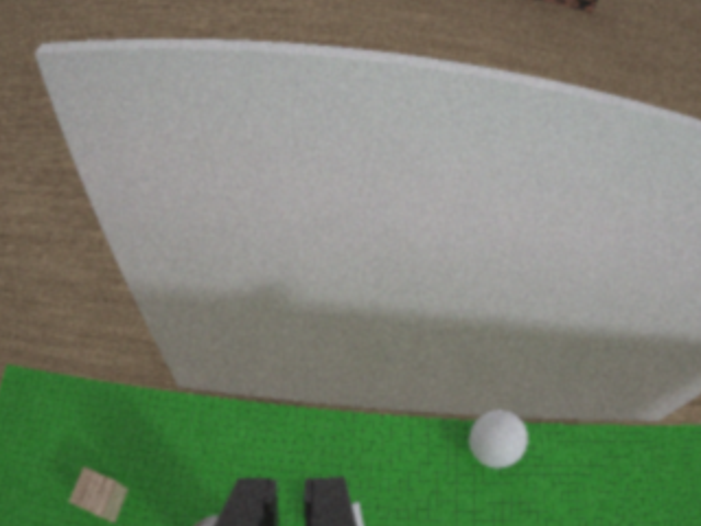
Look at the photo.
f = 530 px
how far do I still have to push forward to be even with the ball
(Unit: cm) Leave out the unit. 30.5
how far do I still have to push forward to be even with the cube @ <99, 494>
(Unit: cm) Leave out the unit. 27.6
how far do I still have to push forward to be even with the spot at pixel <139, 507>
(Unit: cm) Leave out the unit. 30.4
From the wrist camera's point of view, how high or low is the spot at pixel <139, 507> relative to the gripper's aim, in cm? down by 16.1
